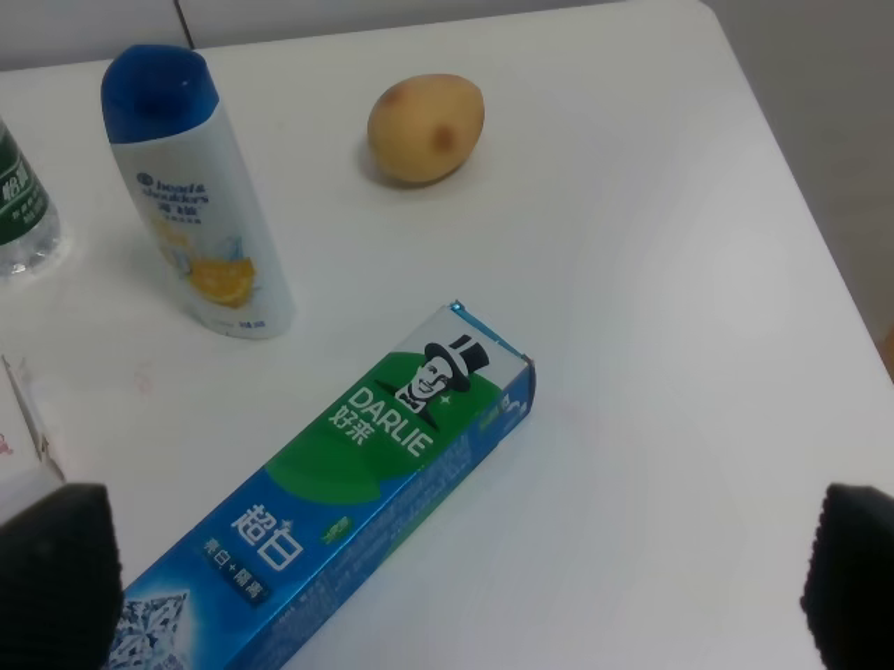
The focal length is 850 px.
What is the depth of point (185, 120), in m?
0.36
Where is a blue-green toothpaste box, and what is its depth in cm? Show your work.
Position in the image: (335, 515)
Opposite edges: (270, 460), (372, 573)
Apparent size = √((372 - 270)² + (573 - 460)²) = 152 px
Actual size ≈ 6.9 cm
Distance from the camera = focal length × actual size / apparent size = 850 × 6.9 / 152 = 38.6 cm
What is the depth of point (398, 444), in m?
0.38
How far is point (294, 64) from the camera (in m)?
0.63
